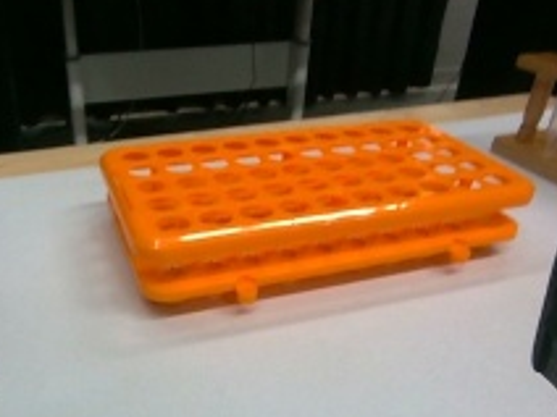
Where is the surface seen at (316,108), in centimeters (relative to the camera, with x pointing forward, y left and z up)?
(255.8, -15.6, 43.2)

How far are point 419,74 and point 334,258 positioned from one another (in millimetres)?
2652

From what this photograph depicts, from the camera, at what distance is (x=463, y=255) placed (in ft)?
1.145

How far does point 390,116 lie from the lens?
26.34 inches

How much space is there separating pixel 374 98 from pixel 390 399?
256.1cm

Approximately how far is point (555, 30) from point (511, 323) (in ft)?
4.083

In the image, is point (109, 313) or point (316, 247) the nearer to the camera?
point (109, 313)

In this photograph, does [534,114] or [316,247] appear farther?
[534,114]

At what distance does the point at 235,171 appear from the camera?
0.346 meters

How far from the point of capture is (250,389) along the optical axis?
0.838ft

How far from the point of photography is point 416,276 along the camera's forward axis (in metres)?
0.351

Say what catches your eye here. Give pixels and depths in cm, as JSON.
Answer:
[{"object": "orange tube rack", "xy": [308, 200], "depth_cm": 32.1}]

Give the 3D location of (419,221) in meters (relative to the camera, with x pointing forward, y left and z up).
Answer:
(0.334, -0.077, -0.008)

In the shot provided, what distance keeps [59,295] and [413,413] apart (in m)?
0.191

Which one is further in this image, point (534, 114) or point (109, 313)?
point (534, 114)

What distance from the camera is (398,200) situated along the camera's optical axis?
33.0cm

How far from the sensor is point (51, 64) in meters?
2.026

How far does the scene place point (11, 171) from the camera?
0.468 m
